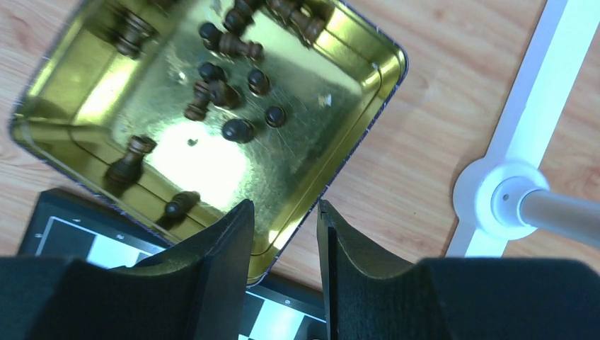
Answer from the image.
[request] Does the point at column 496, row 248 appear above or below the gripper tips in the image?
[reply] The point at column 496, row 248 appears below the gripper tips in the image.
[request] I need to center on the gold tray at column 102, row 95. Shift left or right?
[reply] It's left for the gold tray at column 102, row 95.
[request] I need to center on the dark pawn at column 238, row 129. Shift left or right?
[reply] It's left for the dark pawn at column 238, row 129.
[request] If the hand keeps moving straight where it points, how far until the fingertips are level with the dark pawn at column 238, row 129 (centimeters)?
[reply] Something like 5.4 centimeters.
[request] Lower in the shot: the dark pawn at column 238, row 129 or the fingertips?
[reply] The fingertips are lower in the shot.
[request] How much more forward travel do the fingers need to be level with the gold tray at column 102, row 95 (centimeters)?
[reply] Around 9.7 centimeters to go.
